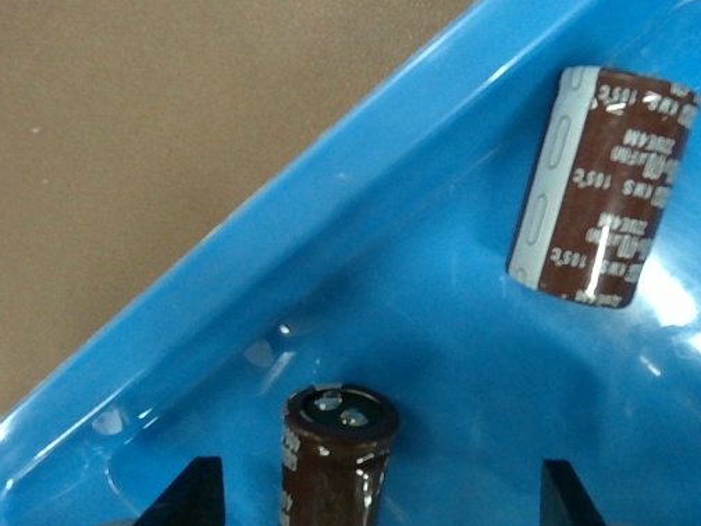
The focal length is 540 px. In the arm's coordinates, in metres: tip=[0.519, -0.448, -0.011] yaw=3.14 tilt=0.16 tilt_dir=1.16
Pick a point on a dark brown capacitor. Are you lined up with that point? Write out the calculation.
Dark brown capacitor: at (338, 432)
Going straight down, the gripper lands at: (382, 488)
Error right in the picture ~ -0.006 m
Error up in the picture ~ 0.035 m
Picture right, in the arm's axes = (cos(yaw), sin(yaw)) = (cos(3.14), sin(3.14)) = (-1.000, 0.002)
Picture up, in the arm's axes = (-sin(yaw), cos(yaw)) = (-0.002, -1.000)
Move = error right * picture right + error up * picture up = -0.006 * (-1.000, 0.002) + 0.035 * (-0.002, -1.000) = (0.006, -0.035) m
New position = tip + move = (0.519, -0.448) + (0.006, -0.035) = (0.525, -0.483) m
Length of the move = sqrt(0.006**2 + (-0.035)**2) = 0.036 m
Lined up (within 0.02 m)? 0.036 >= 0.02, so no
